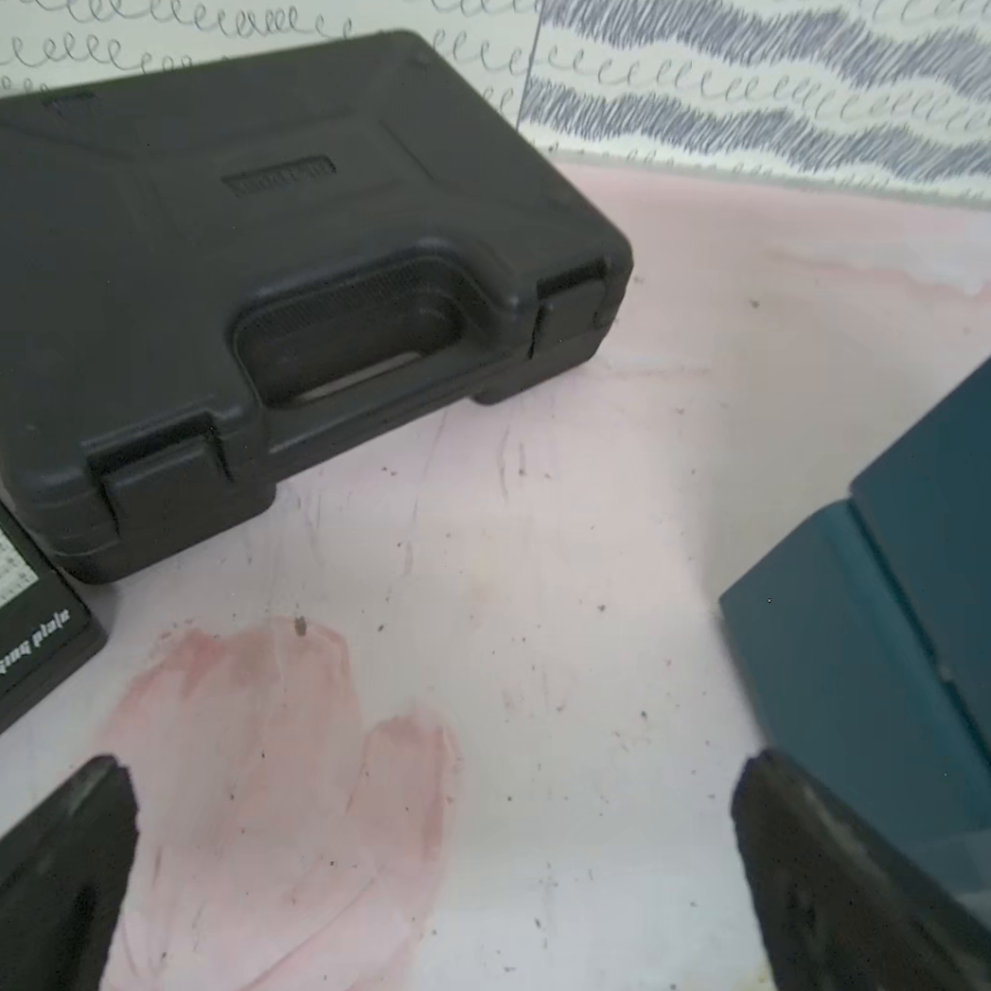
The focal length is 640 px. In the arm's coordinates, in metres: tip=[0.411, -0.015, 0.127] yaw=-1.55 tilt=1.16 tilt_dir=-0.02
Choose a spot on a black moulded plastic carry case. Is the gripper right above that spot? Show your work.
Black moulded plastic carry case: pixel (230, 271)
Going straight down, the gripper lands at: (403, 884)
Offset right in the picture ≈ -0.067 m
Offset up in the picture ≈ 0.156 m
Picture right, in the arm's axes = (cos(yaw), sin(yaw)) = (cos(-1.55), sin(-1.55)) = (0.021, -1.000)
Picture up, in the arm's axes = (-sin(yaw), cos(yaw)) = (1.000, 0.021)
Move = offset right × picture right + offset up × picture up = -0.067 × (0.021, -1.000) + 0.156 × (1.000, 0.021) = (0.155, 0.070) m
Target = tip + move = (0.411, -0.015) + (0.155, 0.070) = (0.566, 0.055) m
Length of the move = √(0.155² + 0.070²) = 0.170 m
Lined up (within 0.02 m)? 0.170 ≥ 0.02, so no
